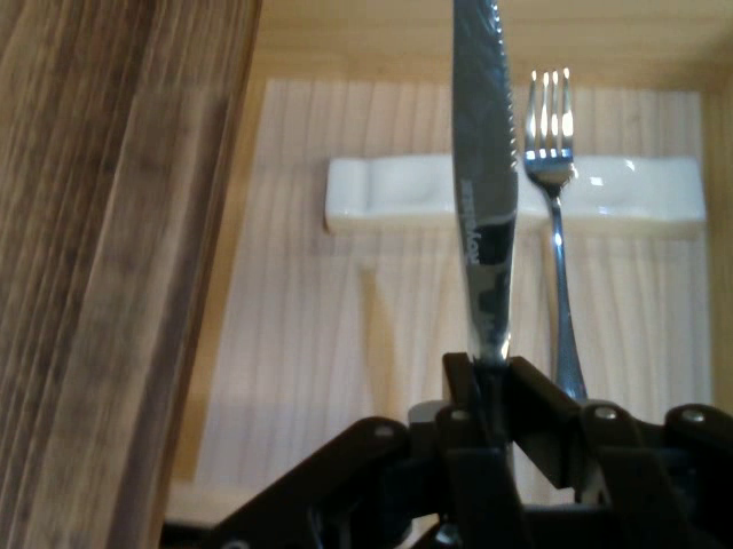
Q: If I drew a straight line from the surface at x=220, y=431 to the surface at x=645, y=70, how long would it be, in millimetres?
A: 322 millimetres.
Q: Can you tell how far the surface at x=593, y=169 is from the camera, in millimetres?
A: 396 millimetres.
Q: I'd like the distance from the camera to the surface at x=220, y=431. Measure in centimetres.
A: 38.5 centimetres.
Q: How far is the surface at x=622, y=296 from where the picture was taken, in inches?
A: 15.2 inches.
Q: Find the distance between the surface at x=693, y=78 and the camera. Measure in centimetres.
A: 41.0 centimetres.
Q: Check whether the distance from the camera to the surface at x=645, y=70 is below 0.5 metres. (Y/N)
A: Y.
